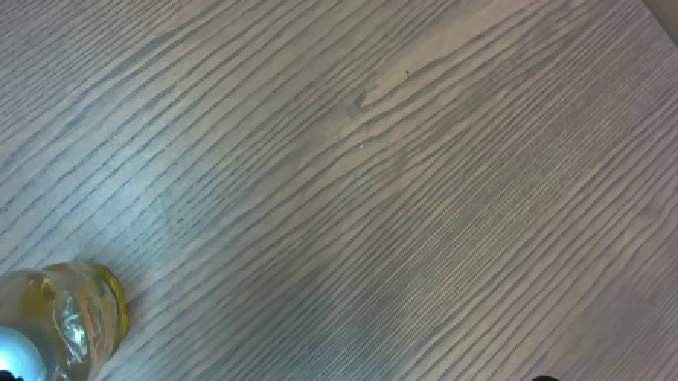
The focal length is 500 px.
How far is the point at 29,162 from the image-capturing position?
11.59 inches

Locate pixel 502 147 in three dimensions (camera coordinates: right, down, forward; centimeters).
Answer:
(12.3, -3.2, 39.4)

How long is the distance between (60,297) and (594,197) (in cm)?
38.8

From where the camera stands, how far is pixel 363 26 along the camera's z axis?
14.62 inches

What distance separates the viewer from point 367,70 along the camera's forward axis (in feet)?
1.208

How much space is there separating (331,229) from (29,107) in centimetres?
21.3

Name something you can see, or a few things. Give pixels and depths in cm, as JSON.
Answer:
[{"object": "bottle", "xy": [38, 339], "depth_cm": 15.5}]

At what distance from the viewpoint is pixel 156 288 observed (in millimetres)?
308

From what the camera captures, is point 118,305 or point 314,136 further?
point 314,136

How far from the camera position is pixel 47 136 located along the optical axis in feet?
0.983

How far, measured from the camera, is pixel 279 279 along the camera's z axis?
1.090 ft

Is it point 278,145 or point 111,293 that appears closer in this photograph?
point 111,293

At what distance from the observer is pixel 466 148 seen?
0.385 meters

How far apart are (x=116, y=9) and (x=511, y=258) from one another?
0.332 meters

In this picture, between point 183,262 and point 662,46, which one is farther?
point 662,46

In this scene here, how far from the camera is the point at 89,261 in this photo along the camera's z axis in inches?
11.75

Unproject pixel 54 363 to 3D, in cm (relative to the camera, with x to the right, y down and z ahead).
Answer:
(-10.0, 6.1, 16.1)

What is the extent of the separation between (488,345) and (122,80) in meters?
0.320
